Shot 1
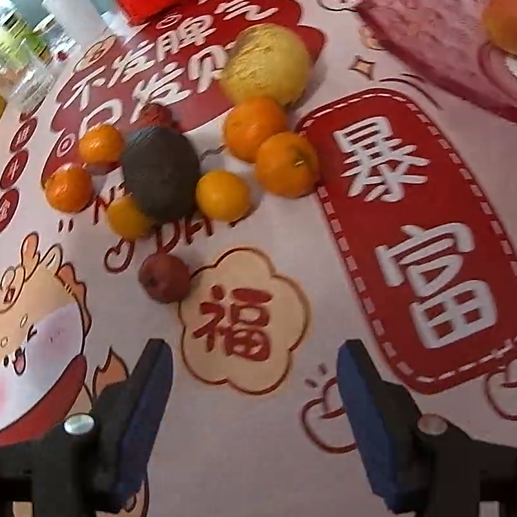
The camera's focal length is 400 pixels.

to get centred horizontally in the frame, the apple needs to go right.
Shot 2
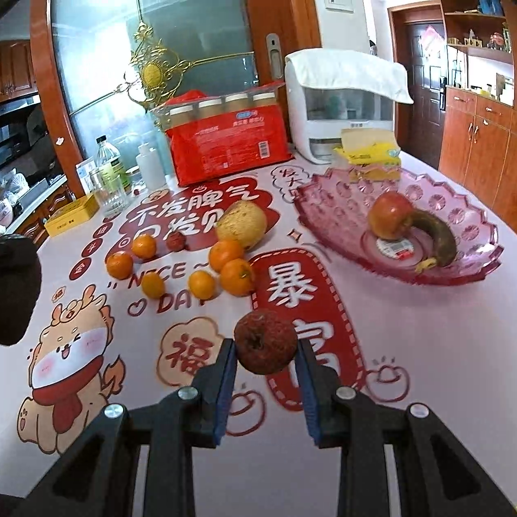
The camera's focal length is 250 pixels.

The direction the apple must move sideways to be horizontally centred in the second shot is left.
